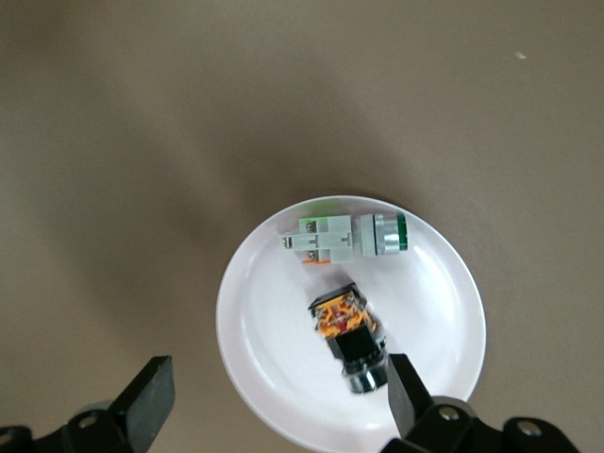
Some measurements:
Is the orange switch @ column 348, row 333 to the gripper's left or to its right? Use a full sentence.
With respect to the fingers, the orange switch @ column 348, row 333 is located on the right.
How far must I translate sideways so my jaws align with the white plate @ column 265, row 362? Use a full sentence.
Lining my fingers up with the white plate @ column 265, row 362 takes a sideways move of 0.7 inches left.
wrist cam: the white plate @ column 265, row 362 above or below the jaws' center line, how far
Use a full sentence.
Aligning the fingers with the white plate @ column 265, row 362, as seen in the wrist camera, takes a vertical move of 2.2 inches down.
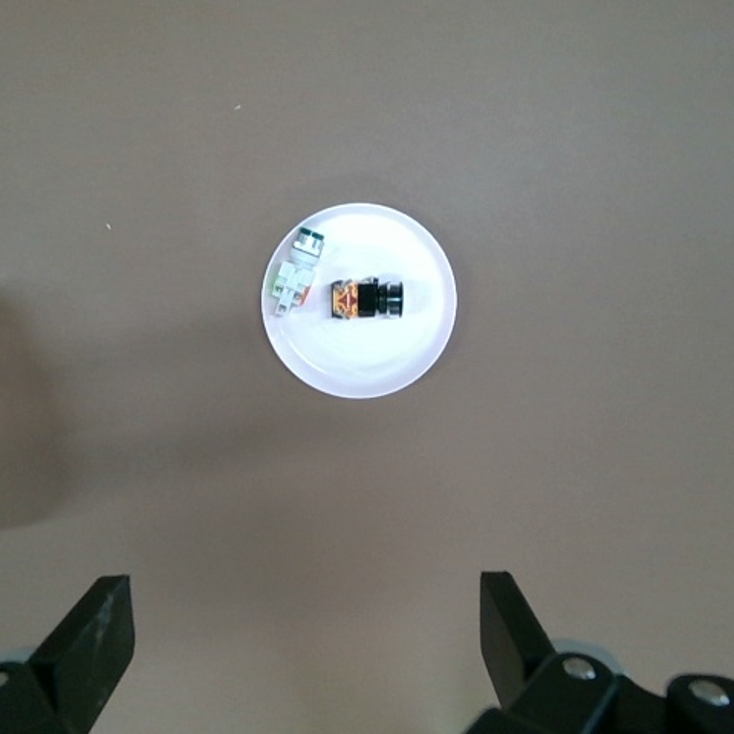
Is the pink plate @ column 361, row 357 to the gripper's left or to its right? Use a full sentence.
With respect to the fingers, the pink plate @ column 361, row 357 is located on the right.
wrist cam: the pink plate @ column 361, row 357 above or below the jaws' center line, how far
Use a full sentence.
Aligning the fingers with the pink plate @ column 361, row 357, as seen in the wrist camera, takes a vertical move of 0.9 inches up.
